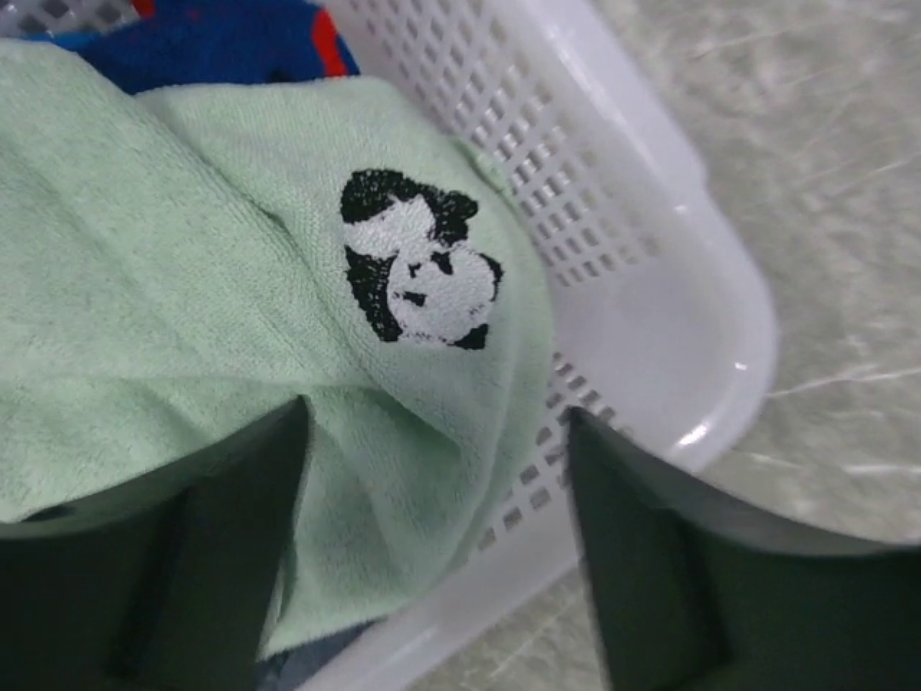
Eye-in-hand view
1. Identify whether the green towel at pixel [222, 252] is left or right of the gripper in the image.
Left
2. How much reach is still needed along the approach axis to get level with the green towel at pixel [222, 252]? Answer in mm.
43 mm
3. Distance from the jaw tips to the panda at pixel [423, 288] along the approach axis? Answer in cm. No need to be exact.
4 cm
